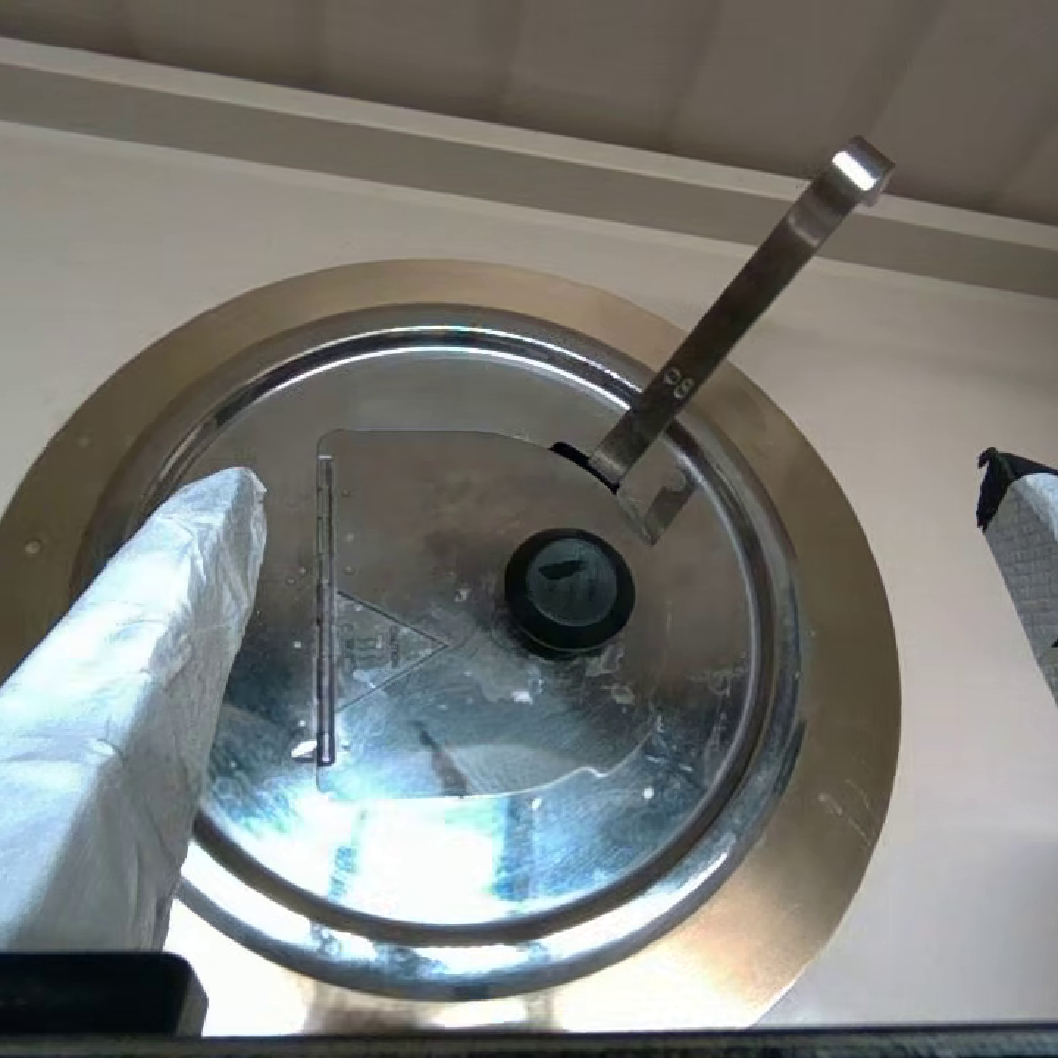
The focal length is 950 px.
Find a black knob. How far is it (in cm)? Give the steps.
Pixel: (569, 575)
Edges: (506, 591), (634, 591)
Size in the image = 634 - 506 = 128 px
Physical size ~ 4.3 cm
Depth = focal length * physical size / size in the image = 950 * 4.3 / 128 = 31.9 cm
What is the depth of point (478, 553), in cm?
32.9
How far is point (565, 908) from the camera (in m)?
0.28
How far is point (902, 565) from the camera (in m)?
0.36
